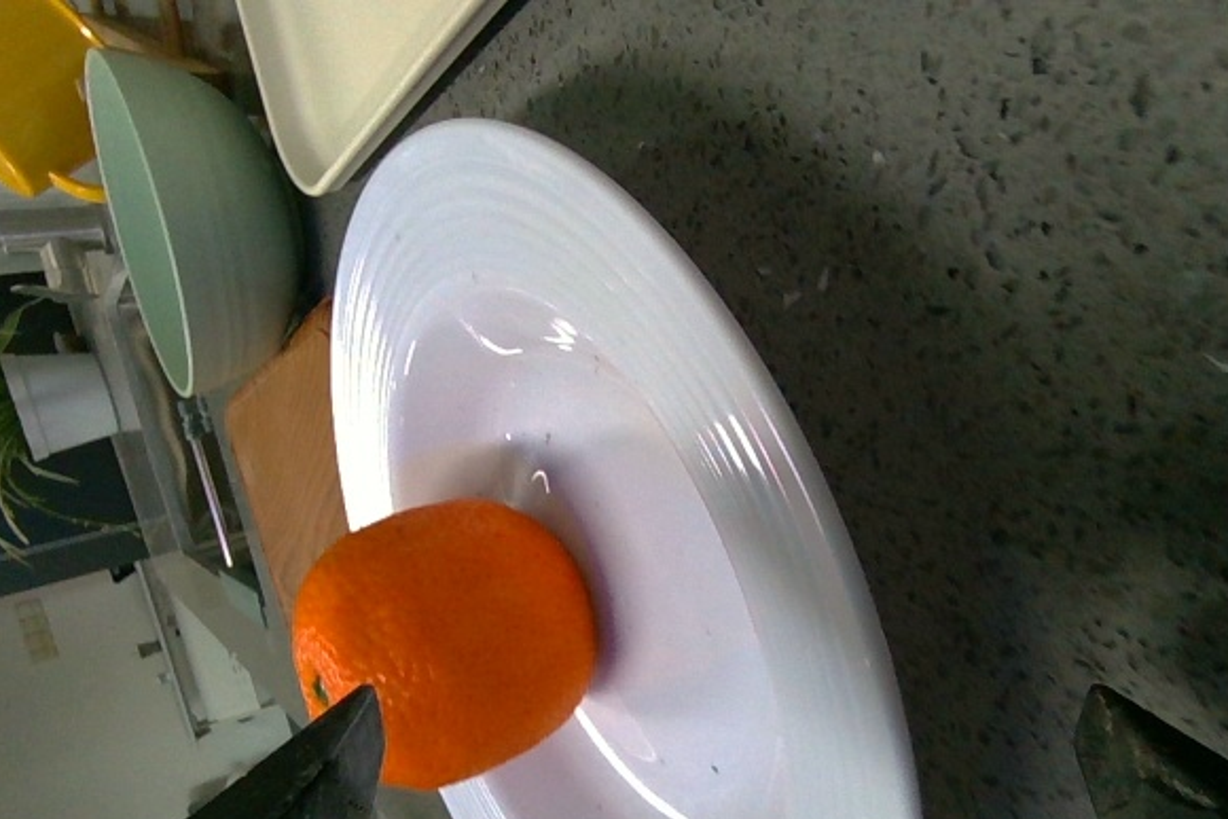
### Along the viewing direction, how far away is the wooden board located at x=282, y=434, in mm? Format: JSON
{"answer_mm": 415}

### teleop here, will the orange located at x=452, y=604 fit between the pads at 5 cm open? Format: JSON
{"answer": false}

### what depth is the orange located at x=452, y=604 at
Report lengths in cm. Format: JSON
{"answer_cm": 18.9}

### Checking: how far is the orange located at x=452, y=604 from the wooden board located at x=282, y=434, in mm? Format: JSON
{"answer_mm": 270}

